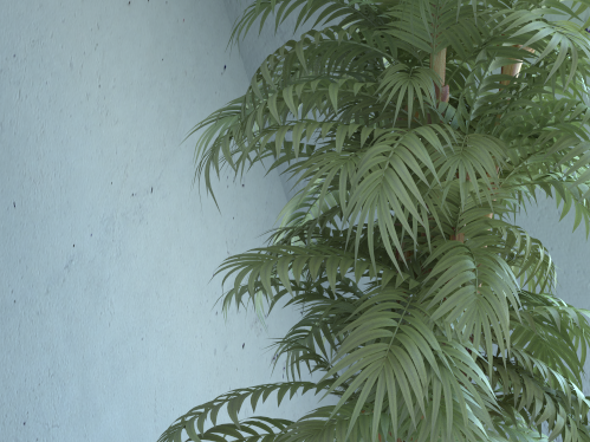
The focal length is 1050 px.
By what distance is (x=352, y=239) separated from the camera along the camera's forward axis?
76.8 inches

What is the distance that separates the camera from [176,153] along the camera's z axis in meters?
2.86

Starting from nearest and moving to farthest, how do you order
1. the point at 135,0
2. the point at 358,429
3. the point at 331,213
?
the point at 358,429 < the point at 331,213 < the point at 135,0

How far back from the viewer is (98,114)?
2.62 metres

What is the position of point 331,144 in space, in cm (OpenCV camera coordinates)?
(6, -12, 166)

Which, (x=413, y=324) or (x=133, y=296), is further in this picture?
(x=133, y=296)

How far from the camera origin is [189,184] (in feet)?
9.57

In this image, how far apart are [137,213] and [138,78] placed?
1.15 ft

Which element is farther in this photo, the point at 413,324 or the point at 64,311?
the point at 64,311

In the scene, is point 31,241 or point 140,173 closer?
point 31,241

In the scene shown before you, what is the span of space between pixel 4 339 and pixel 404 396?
1304mm

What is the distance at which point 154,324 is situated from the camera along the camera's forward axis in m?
2.84

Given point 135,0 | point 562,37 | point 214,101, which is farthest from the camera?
point 214,101

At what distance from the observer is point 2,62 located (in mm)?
2363

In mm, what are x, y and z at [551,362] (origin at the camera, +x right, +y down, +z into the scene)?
(484, 267, 1979)

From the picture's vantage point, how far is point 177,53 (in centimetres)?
284

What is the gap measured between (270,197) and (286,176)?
3.3 inches

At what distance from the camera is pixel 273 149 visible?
1.72 metres

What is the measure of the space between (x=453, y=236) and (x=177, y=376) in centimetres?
134

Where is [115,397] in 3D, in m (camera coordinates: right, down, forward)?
(-0.47, 0.46, 2.73)

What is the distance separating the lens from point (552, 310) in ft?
5.89

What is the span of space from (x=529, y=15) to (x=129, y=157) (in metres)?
1.45

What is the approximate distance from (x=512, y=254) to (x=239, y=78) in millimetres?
1192
